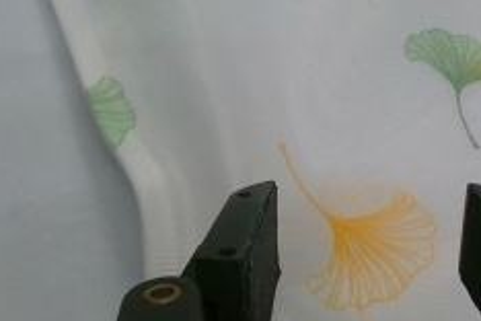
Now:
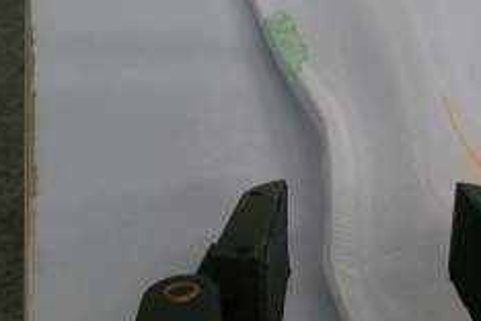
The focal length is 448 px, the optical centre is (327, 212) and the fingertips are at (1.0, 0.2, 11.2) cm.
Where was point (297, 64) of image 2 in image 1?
[120, 135]
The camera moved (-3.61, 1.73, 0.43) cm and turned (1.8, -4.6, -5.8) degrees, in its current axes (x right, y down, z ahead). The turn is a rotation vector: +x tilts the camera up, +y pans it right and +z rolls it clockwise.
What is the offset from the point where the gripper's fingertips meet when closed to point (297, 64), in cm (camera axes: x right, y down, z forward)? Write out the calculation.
Same point in image 1: (120, 135)
Lens distortion: small
Corrected for the turn = (120, 135) rotated by (-1.8, 4.6, 5.8) degrees = (171, 134)
Parallax in x = 171 − 297 = -126 px
Pixels from centre = 171 − 327 = -156 px
Depth = (focal length × move right − pixels from centre × move ahead) ÷ parallax = (448 × (-3.61) − (-156) × 0.43) ÷ (-126) = (-1617.28 − (-67.08)) ÷ (-126) = -1550.2 ÷ (-126) = 12.3 cm
Right of the camera = (x − centre x) × depth ÷ focal length = (297 − 327) × 12.3 ÷ 448 = -0.8 cm
Down from the camera = (y − centre y) × depth ÷ focal length = (64 − 212) × 12.3 ÷ 448 = -4.1 cm
From the fingertips = (right, down, depth) − fingertips = (-0.8, -4.1, 12.3) − (1.0, 0.2, 11.2) = (-1.8, -4.3, 1.1) cm
Between the fingers? no
